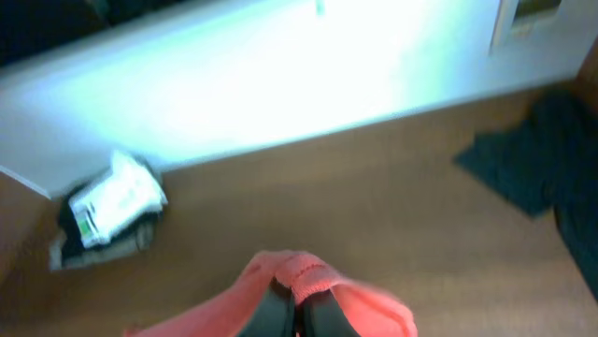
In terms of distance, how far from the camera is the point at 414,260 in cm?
56.7

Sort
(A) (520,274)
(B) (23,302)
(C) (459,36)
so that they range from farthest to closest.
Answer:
(B) (23,302) → (C) (459,36) → (A) (520,274)

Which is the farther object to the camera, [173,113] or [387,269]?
[173,113]

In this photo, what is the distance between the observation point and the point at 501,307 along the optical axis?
487mm

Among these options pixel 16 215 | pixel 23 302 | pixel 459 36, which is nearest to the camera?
pixel 459 36

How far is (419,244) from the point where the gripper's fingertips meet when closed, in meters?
0.55

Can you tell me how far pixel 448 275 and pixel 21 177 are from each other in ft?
4.04

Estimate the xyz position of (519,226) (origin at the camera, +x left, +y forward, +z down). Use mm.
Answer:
(-409, 549, 107)

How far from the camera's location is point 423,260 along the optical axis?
22.13 inches

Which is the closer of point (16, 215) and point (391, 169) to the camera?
point (391, 169)

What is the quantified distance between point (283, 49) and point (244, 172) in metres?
0.34

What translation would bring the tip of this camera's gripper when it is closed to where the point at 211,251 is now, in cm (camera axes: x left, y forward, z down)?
(19.8, 61.3, 16.1)

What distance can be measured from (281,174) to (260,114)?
0.560 feet

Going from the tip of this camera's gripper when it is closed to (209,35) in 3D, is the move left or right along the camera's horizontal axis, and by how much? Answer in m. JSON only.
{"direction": "left", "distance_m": 0.179}

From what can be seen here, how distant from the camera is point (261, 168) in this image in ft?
2.67

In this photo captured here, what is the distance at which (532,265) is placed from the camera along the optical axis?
0.51m

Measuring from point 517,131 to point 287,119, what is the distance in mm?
535

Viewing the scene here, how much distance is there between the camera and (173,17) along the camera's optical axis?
59.5 cm

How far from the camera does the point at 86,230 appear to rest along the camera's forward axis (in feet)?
2.54

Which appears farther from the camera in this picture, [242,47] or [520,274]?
[242,47]

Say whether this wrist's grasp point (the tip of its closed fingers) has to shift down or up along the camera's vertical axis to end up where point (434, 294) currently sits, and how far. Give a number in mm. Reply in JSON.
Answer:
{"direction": "down", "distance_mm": 187}

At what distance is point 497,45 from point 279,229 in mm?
639

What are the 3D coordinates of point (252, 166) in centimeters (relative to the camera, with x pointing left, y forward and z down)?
(11.8, 82.6, -0.3)

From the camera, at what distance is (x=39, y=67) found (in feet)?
2.18

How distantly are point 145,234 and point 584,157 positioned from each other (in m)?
0.99

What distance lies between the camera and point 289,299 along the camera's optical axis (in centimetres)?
7.0

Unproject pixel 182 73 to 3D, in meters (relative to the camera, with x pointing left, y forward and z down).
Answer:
(0.261, 0.695, -0.215)
